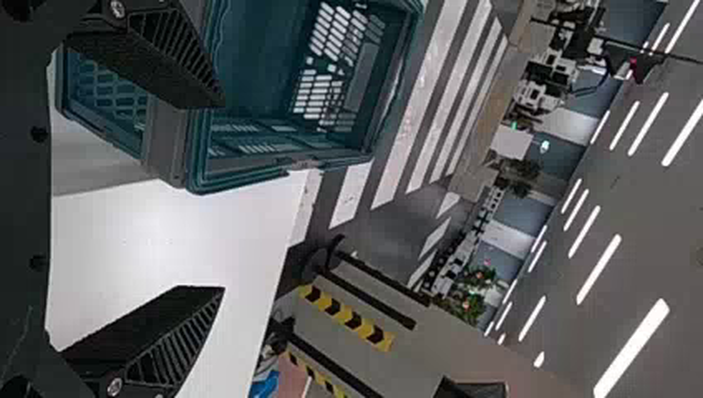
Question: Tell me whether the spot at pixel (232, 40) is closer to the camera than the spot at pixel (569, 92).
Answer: Yes.

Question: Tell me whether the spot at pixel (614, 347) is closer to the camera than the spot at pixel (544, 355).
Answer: Yes.

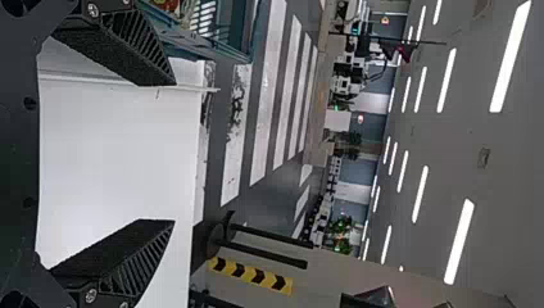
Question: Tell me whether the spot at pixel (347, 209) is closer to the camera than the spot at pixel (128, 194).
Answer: No.

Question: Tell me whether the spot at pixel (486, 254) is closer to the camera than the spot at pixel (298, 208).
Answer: Yes.

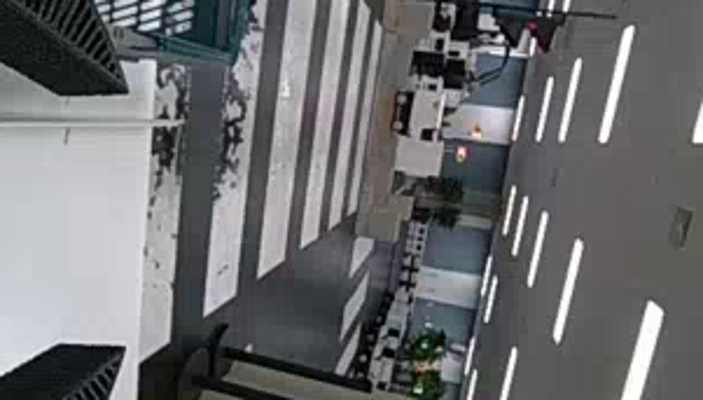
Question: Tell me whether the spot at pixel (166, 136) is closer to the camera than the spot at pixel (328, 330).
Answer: Yes.

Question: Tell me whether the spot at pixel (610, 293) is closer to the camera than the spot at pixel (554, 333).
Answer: Yes.

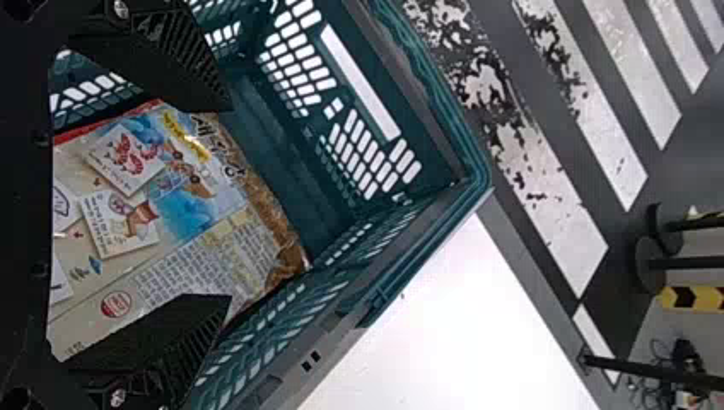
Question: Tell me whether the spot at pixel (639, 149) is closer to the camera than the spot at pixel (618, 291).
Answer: No.

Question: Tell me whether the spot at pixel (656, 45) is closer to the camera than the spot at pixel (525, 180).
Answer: No.

